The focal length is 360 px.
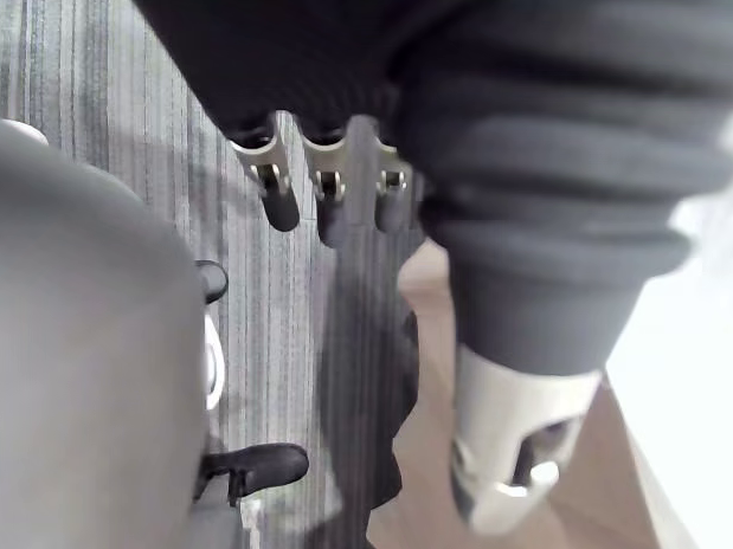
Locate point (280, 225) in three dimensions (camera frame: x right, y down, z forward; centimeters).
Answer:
(-4.0, -2.3, 16.7)

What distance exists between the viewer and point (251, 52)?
0.232ft

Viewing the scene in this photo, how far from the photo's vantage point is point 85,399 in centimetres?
14.0

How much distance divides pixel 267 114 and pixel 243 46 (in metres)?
0.027

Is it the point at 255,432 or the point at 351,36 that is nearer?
the point at 351,36

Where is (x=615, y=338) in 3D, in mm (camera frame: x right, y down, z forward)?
(44, 12, 63)

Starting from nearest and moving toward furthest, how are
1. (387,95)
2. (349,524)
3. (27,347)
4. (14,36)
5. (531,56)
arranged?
(531,56) < (387,95) < (27,347) < (14,36) < (349,524)

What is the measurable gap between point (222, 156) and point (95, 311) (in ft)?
1.407

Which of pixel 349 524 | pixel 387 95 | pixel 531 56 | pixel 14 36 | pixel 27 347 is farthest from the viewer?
pixel 349 524

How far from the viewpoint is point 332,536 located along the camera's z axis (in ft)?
2.027

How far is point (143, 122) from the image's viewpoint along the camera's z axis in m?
0.492

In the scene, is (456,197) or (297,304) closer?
(456,197)

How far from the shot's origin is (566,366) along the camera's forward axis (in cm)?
6.2

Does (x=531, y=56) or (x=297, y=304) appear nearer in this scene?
(x=531, y=56)

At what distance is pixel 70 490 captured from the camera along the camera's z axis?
12.8cm

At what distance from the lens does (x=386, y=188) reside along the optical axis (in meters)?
0.152

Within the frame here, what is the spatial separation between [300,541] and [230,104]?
0.714 metres

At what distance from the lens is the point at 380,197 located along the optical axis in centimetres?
16.1

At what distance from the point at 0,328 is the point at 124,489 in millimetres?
87

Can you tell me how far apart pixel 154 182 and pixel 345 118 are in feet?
1.671

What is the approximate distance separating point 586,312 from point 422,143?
0.040 metres

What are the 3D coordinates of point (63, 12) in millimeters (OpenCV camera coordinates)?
(-381, -330, 458)

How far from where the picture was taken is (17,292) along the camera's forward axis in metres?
0.128
